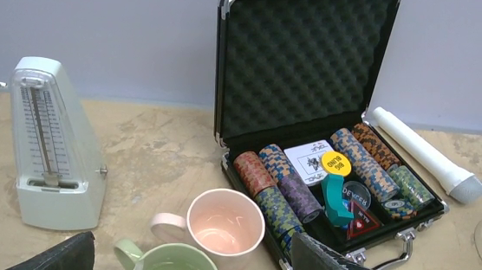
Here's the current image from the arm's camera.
After the wrist spins the camera half a turn around its viewing axis, where would the white metronome be relative to the pink cup: right or left?
Right

If the camera were level and pointing due north, would the white metronome be toward the east or west?
West

